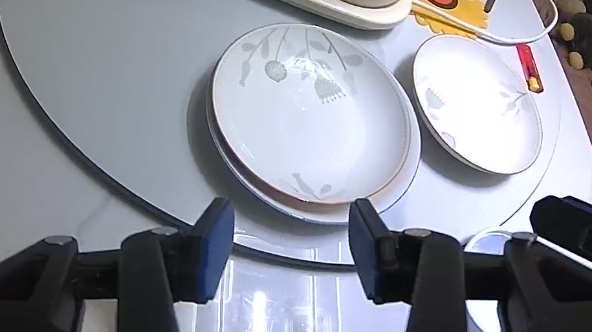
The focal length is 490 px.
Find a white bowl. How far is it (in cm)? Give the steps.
Position in the image: (310, 113)
Edges: (222, 55), (398, 172)
Size in pixels = √((398 - 222)² + (172 - 55)²) = 211 px
True size ≈ 18.4 cm
Distance from the camera = focal length · true size / size in pixels = 490 · 18.4 / 211 = 42.7 cm
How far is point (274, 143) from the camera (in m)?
0.415
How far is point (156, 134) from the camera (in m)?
0.411
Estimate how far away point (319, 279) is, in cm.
40.5
